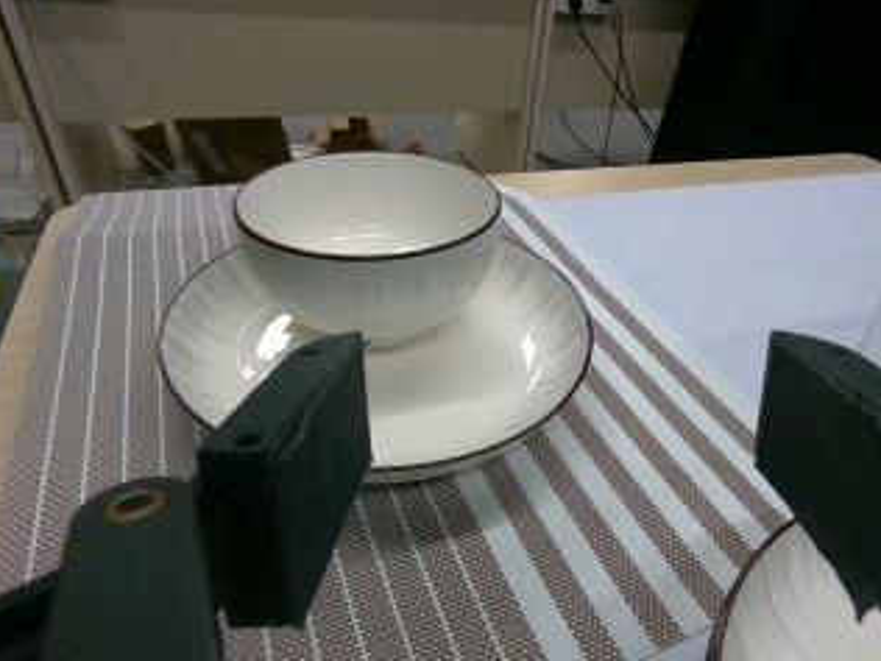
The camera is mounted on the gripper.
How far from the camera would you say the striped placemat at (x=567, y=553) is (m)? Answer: About 0.216 meters.
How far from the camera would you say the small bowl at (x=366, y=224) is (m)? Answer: About 0.311 meters.
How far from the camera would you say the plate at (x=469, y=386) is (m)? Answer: About 0.272 meters.
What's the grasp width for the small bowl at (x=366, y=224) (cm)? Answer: About 10.0 centimeters.
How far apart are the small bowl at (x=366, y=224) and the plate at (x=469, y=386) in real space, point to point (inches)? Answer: About 4.1 inches.
